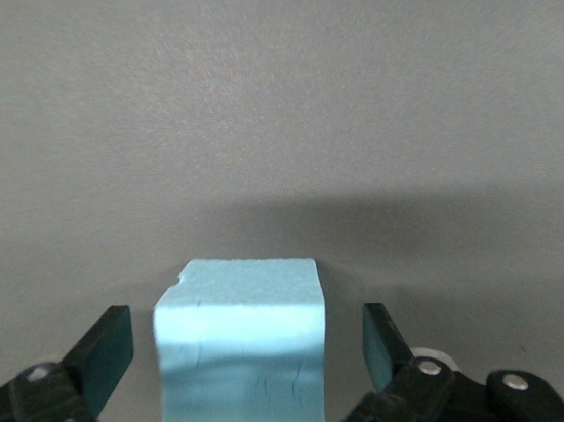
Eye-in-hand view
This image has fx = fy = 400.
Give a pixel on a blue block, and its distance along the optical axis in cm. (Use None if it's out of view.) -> (239,340), 13 centimetres
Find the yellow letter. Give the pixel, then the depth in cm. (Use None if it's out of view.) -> None
